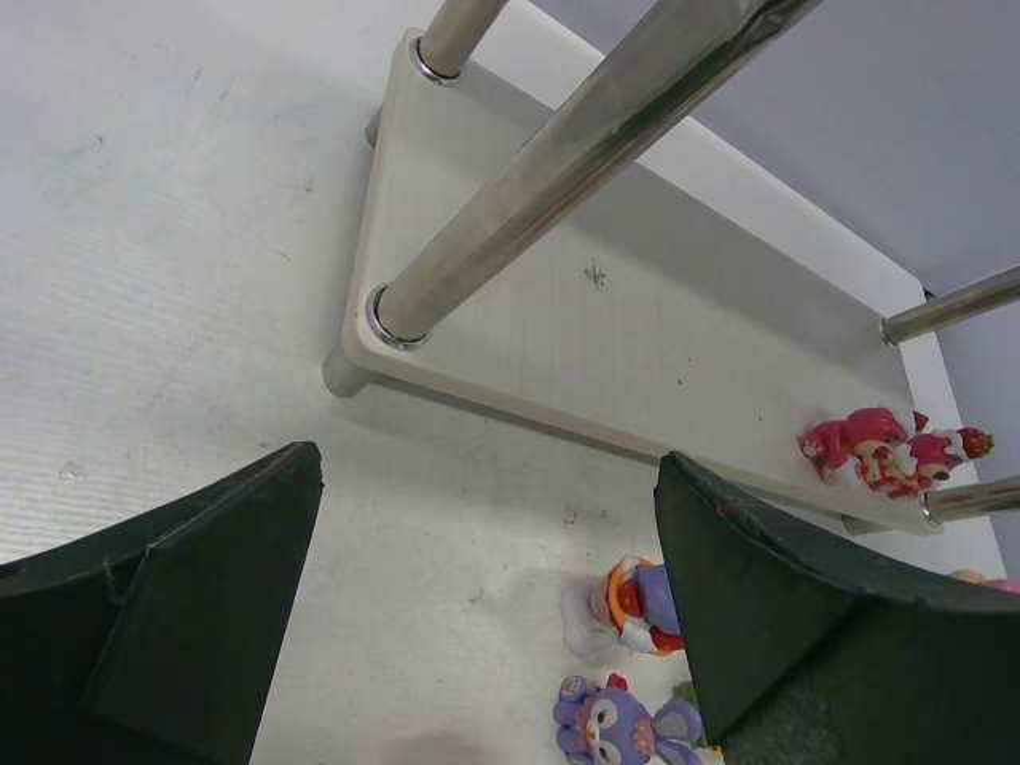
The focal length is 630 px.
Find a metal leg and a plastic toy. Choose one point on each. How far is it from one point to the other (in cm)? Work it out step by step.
Metal leg: at (686, 48), depth ≈ 13.6 cm
Plastic toy: at (617, 609), depth ≈ 30.3 cm
Gap in the image plane ≈ 18.2 cm
Depth gap = 30.3 - 13.6 = 16.7 cm
Total distance = √(gap in the image plane² + depth gap²) = √(18.2² + 16.7²) = 24.7 cm
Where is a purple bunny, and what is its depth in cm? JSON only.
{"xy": [608, 729], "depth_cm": 28.1}
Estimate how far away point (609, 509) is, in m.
0.383
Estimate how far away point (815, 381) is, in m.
0.450
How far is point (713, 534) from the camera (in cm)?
10.6
